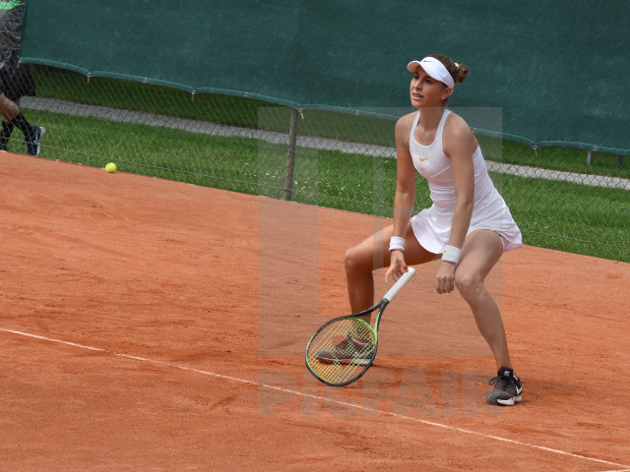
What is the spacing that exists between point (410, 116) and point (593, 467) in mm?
2872

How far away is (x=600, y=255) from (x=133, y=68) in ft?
16.8

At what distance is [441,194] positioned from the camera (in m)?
11.1

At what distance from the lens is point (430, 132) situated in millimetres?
11003

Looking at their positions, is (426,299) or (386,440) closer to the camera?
(386,440)

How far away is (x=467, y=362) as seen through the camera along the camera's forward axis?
1213 centimetres

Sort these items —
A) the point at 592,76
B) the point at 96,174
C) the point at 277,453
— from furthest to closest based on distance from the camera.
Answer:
the point at 96,174, the point at 592,76, the point at 277,453

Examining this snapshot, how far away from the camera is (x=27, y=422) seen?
9.15 metres

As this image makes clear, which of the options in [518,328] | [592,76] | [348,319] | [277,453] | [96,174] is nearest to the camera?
[277,453]

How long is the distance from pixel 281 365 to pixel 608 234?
371 inches

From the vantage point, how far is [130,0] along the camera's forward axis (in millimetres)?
22142

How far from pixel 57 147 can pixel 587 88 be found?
24.8 feet

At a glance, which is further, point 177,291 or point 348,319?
point 177,291

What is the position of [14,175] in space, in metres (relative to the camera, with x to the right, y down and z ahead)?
(-2.43, -0.49, 20.58)

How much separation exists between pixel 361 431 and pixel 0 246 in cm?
651

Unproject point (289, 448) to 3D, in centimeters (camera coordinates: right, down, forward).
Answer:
(-9, 75, 890)

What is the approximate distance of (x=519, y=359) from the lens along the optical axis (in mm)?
12390

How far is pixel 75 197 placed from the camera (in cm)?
1940

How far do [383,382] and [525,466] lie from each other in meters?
2.32

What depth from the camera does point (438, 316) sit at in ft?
46.9

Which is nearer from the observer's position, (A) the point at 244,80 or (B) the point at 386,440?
(B) the point at 386,440

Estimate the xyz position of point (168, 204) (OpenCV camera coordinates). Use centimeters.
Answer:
(-114, -25, 1989)

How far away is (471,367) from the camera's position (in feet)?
39.1
